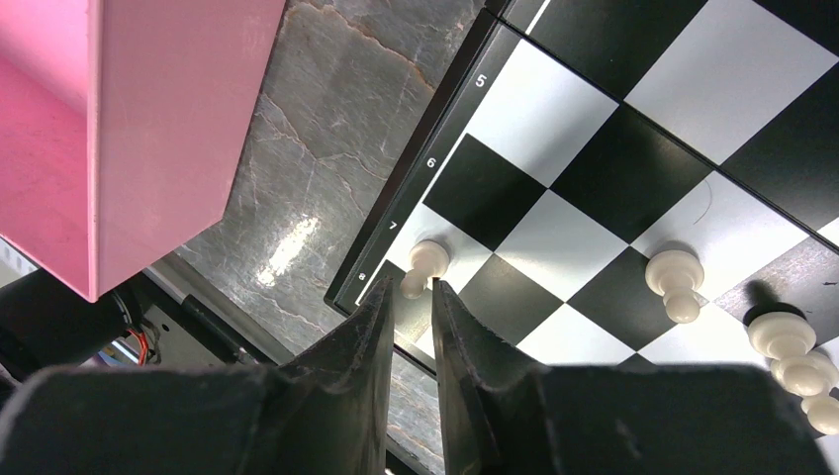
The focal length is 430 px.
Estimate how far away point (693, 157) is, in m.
0.116
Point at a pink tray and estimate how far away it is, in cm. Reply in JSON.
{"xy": [132, 74], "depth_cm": 11.1}
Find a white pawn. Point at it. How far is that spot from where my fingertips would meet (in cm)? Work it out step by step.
Where the fingertips would meet: pixel (411, 288), depth ~ 14.9 cm
White pawn: pixel (429, 256), depth ~ 15.6 cm
Ahead = object depth - fingertip depth = 15.6 - 14.9 = 0.7 cm
Right of the fingertips ~ 0.6 cm
Down from the fingertips ~ -1.1 cm
Distance = sqrt(ahead**2 + right**2 + down**2) = sqrt(0.7**2 + 0.6**2 + (-1.1)**2) = 1.4 cm
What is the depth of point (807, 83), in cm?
10.0
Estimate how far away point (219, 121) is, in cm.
15.9
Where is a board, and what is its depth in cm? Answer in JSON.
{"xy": [627, 139], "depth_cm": 12.0}
